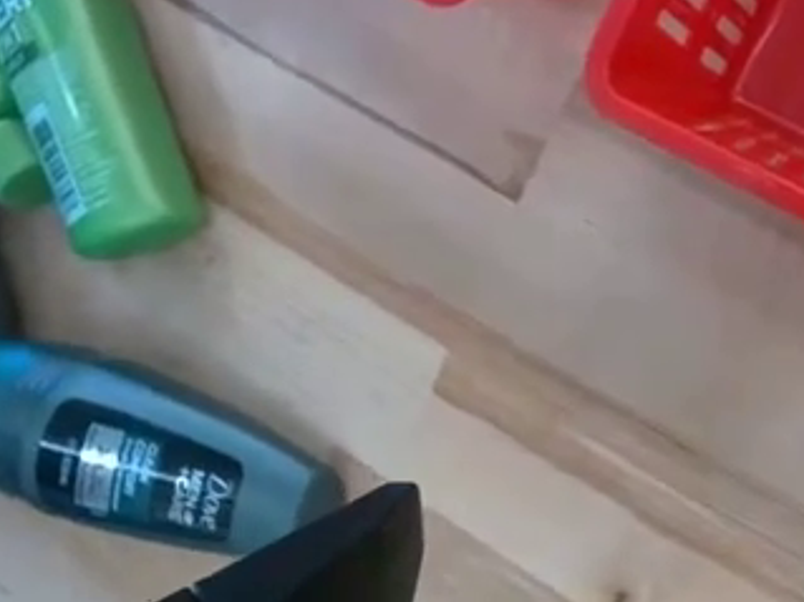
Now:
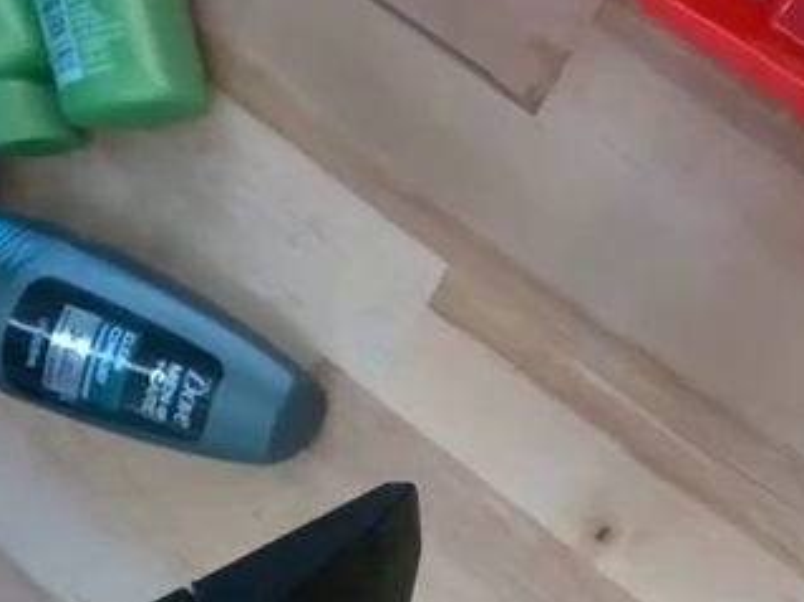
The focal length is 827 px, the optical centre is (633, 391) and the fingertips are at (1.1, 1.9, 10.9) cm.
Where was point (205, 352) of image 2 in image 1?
[224, 456]
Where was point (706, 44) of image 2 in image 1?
[662, 138]
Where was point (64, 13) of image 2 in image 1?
[63, 158]
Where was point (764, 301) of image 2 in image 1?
[756, 361]
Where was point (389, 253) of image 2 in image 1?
[391, 343]
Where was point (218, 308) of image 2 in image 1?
[233, 411]
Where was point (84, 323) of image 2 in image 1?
[110, 439]
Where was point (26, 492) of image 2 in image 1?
[67, 601]
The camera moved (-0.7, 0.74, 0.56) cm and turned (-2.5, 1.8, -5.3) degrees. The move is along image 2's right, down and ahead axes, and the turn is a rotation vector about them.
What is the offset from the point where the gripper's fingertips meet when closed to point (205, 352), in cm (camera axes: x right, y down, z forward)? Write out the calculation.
In image 1: (224, 456)
Lens distortion: small
Corrected for the turn = (224, 456) rotated by (2.5, -1.8, 5.3) degrees = (189, 381)
Disparity in y = 381 − 352 = 29 px
Pixels from centre = 381 − 391 = -10 px
Depth = (focal length × move down − pixels from centre × move ahead) ÷ disparity = (827 × 0.74 − (-10) × 0.56) ÷ 29 = (611.98 − (-5.6)) ÷ 29 = 617.58 ÷ 29 = 21.3 cm
Right of the camera = (x − centre x) × depth ÷ focal length = (205 − 633) × 21.3 ÷ 827 = -11.0 cm
Down from the camera = (y − centre y) × depth ÷ focal length = (352 − 391) × 21.3 ÷ 827 = -1.0 cm
Offset = (right, down, depth) − fingertips = (-11.0, -1.0, 21.3) − (1.1, 1.9, 10.9) = (-12.1, -2.9, 10.4) cm
Between the fingers? no
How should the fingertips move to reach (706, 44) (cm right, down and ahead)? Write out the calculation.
In image 1: (662, 138)
Lens distortion: small
Corrected for the turn = (662, 138) rotated by (2.5, -1.8, 5.3) degrees = (662, 101)
Disparity in y = 101 − 44 = 57 px
Pixels from centre = 101 − 391 = -290 px
Depth = (focal length × move down − pixels from centre × move ahead) ÷ disparity = (827 × 0.74 − (-290) × 0.56) ÷ 57 = (611.98 − (-162.4)) ÷ 57 = 774.38 ÷ 57 = 13.6 cm
Right of the camera = (x − centre x) × depth ÷ focal length = (706 − 633) × 13.6 ÷ 827 = 1.2 cm
Down from the camera = (y − centre y) × depth ÷ focal length = (44 − 391) × 13.6 ÷ 827 = -5.7 cm
Offset = (right, down, depth) − fingertips = (1.2, -5.7, 13.6) − (1.1, 1.9, 10.9) = (0.1, -7.6, 2.7) cm
Between the fingers? no
